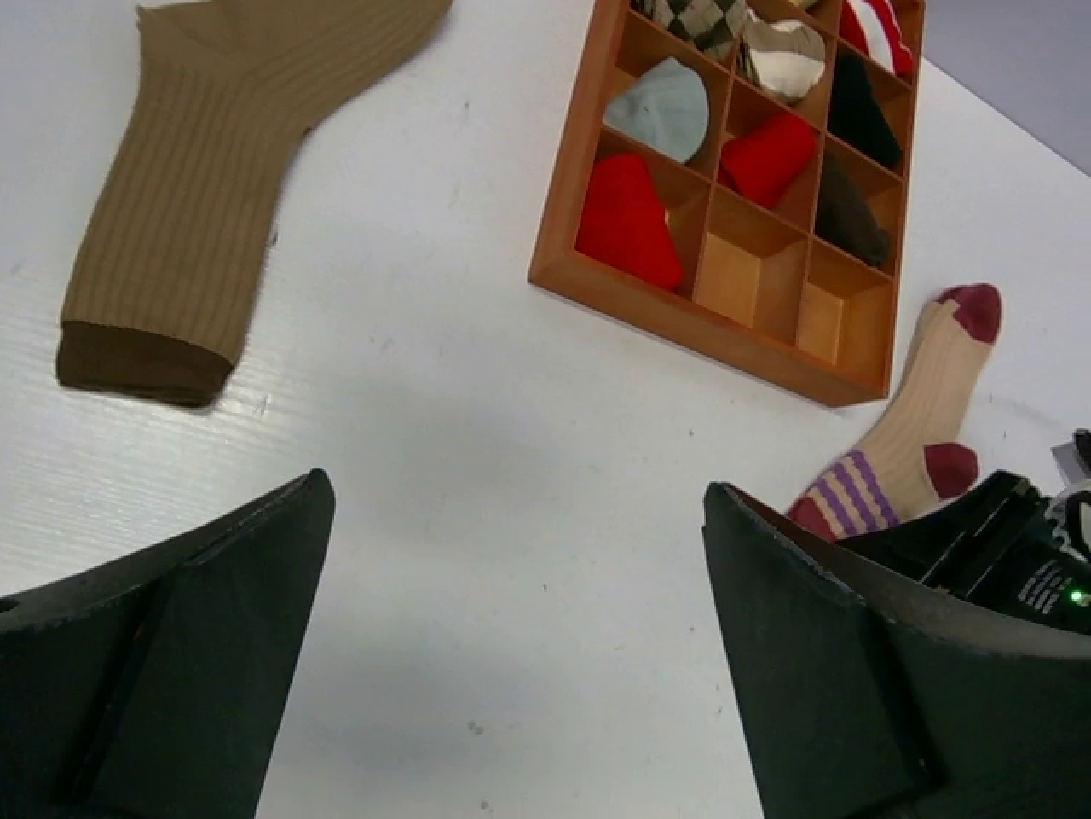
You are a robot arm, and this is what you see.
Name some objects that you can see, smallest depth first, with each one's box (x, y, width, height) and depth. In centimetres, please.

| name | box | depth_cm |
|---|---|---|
| brown ribbed sock | [56, 0, 396, 406] | 32.1 |
| red rolled sock | [576, 154, 109, 136] | 40.1 |
| gray rolled sock | [603, 58, 108, 106] | 42.0 |
| red rolled sock | [719, 113, 98, 95] | 44.6 |
| beige striped rolled sock | [740, 10, 87, 96] | 47.2 |
| black rolled sock | [815, 154, 77, 112] | 47.7 |
| wooden compartment box | [530, 0, 387, 406] | 48.2 |
| black rolled sock | [828, 55, 75, 114] | 49.8 |
| red white striped sock | [840, 0, 74, 77] | 51.9 |
| checkered rolled sock | [788, 285, 214, 256] | 52.9 |

